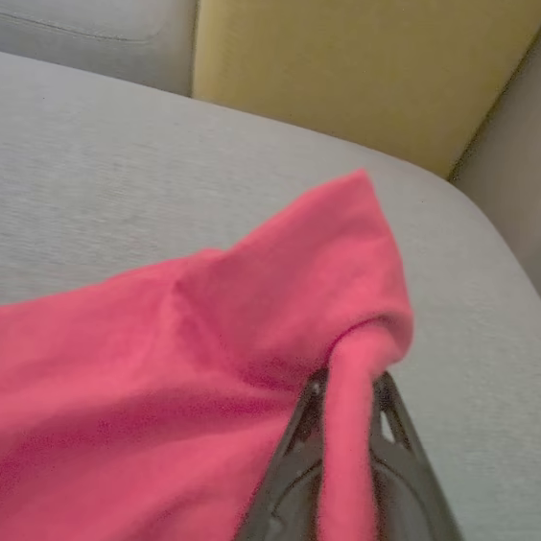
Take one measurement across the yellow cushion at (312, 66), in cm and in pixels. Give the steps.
Physical span ≈ 31.4 cm
Endpoints: (195, 66), (515, 66)
Apparent span = 515 − 195 = 320 px
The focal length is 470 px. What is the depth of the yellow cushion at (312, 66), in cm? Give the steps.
Depth = focal length × physical span / apparent span = 470 × 31.4 / 320 = 46.1 cm
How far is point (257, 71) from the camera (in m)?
0.438
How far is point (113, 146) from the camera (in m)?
0.286
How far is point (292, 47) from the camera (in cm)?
41.8
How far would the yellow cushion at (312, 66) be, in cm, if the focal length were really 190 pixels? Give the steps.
Depth = focal length × physical span / apparent span = 190 × 31.4 / 320 = 18.6 cm
